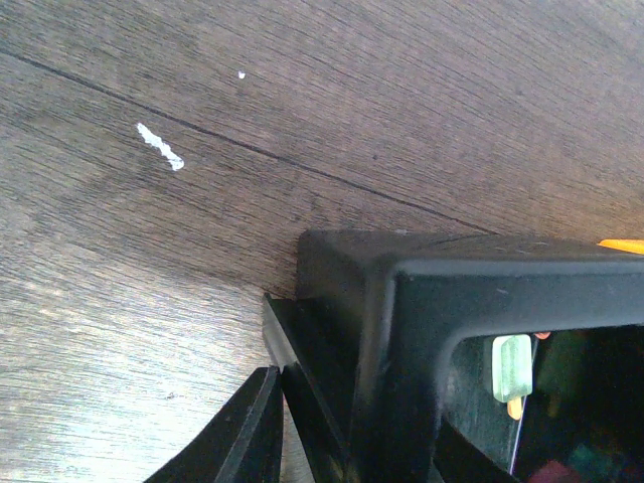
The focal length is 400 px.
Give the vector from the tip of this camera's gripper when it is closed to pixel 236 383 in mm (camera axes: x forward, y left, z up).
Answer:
(30, 29, -9)

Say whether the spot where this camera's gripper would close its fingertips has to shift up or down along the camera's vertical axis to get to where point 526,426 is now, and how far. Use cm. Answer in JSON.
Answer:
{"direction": "down", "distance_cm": 3.8}

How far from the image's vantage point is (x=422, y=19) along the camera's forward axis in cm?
11.8

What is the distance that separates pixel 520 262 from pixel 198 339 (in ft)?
0.313

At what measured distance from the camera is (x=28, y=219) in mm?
99

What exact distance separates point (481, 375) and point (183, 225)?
0.402 ft

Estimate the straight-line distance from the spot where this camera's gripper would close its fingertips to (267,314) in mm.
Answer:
31

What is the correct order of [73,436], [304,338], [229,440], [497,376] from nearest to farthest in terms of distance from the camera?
[229,440], [304,338], [73,436], [497,376]

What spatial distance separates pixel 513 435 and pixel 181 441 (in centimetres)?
12.7

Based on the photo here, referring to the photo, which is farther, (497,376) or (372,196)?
(497,376)

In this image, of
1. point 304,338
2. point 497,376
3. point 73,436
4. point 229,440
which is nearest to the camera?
point 229,440

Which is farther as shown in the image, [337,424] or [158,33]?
[158,33]

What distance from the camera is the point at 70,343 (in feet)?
0.353

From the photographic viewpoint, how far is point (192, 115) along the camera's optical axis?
10.5cm

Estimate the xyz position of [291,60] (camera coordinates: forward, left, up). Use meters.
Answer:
(0.110, 0.010, 0.051)

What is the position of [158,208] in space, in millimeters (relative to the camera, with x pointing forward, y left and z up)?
(107, 46, 10)

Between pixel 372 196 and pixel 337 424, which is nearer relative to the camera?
pixel 337 424

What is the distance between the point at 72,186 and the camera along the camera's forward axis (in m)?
0.100

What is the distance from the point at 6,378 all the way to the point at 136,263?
0.046 meters

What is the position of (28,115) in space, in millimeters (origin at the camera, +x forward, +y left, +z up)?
(94, 72, 31)

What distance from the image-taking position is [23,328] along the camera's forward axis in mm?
103

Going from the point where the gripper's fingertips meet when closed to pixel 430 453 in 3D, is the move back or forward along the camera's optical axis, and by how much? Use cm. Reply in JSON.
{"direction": "back", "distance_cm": 4.1}

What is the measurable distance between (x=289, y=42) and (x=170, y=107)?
3.7 centimetres

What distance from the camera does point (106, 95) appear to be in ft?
0.322

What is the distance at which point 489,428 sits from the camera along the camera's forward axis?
15.7 cm

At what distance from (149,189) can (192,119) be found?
0.073 feet

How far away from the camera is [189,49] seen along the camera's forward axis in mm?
102
